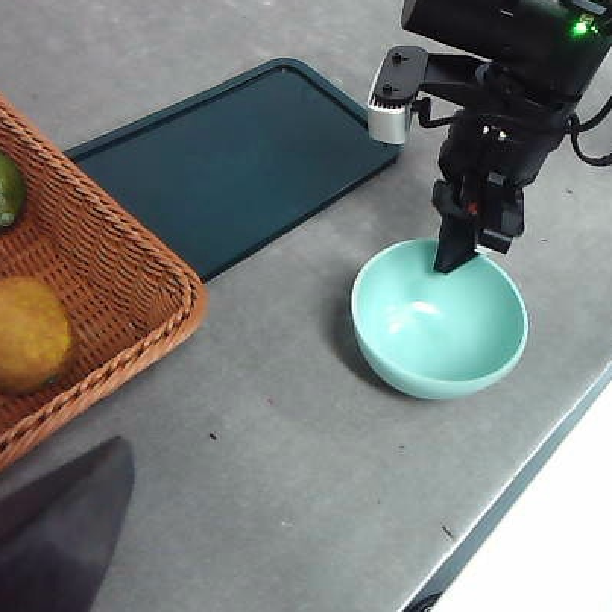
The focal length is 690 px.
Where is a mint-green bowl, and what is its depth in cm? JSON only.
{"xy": [441, 319], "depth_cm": 50.7}
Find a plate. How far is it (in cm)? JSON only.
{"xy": [230, 155], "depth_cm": 58.6}
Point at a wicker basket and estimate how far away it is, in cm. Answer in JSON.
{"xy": [123, 271], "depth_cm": 45.3}
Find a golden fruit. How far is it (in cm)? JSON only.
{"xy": [20, 336], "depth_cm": 39.4}
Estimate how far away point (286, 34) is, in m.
0.713
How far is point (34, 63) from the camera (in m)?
0.616
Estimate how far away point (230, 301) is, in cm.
50.1
